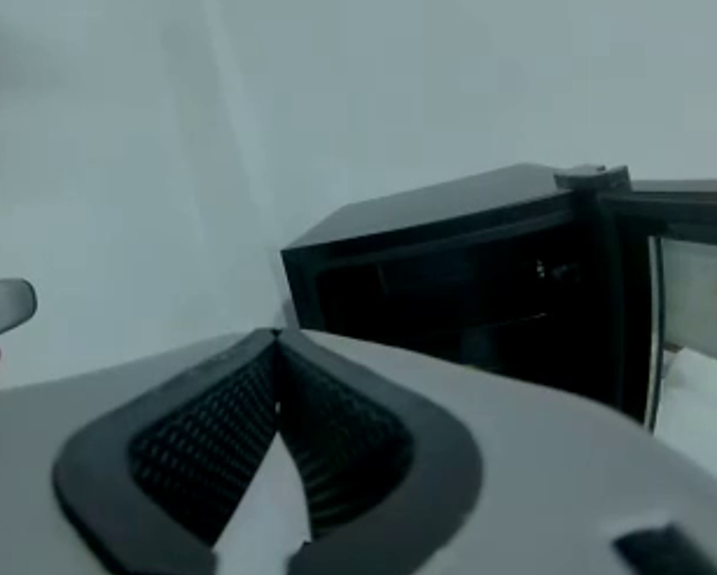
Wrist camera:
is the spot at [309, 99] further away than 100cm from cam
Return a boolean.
false
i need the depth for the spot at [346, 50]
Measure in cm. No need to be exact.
61cm, roughly.
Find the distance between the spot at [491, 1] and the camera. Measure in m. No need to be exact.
The camera is 0.54m from the spot at [491, 1].
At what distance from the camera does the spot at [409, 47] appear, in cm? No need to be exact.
It's about 59cm away.
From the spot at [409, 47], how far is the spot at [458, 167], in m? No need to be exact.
Best guess: 0.26m.
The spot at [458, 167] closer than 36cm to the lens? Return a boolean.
false
